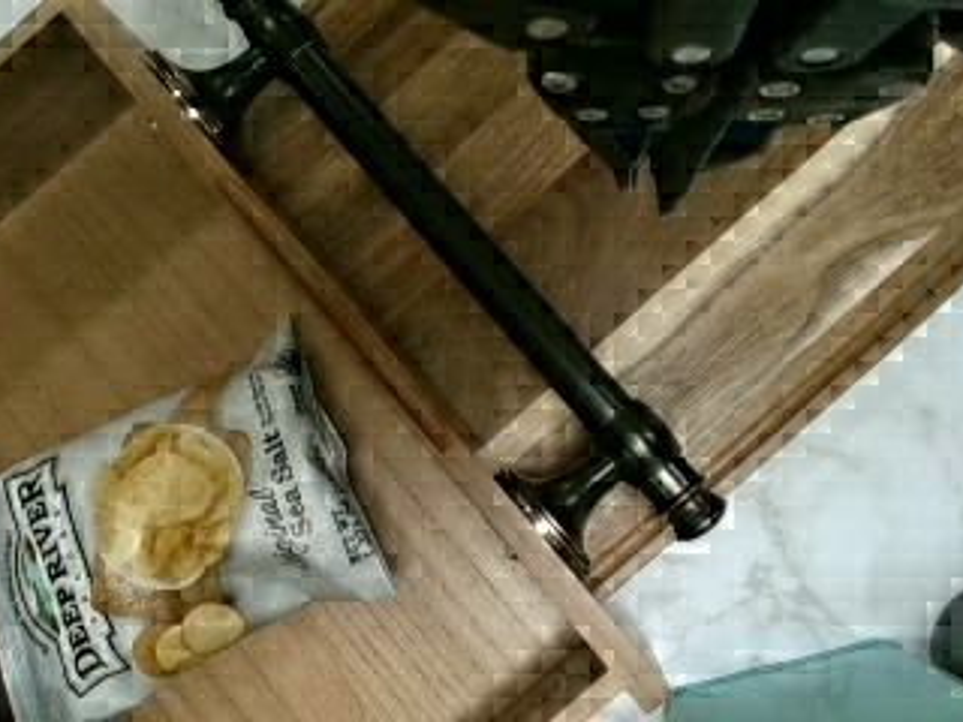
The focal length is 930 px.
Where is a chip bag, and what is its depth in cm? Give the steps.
Position in the image: (173, 530)
Opposite edges: (111, 421), (211, 654)
Apparent size = √((211 - 111)² + (654 - 421)²) = 254 px
Physical size ≈ 10.9 cm
Distance = focal length × physical size / apparent size = 930 × 10.9 / 254 = 39.9 cm
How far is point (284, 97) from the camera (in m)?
0.466
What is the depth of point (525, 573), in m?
0.421
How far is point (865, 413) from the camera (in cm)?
43.7
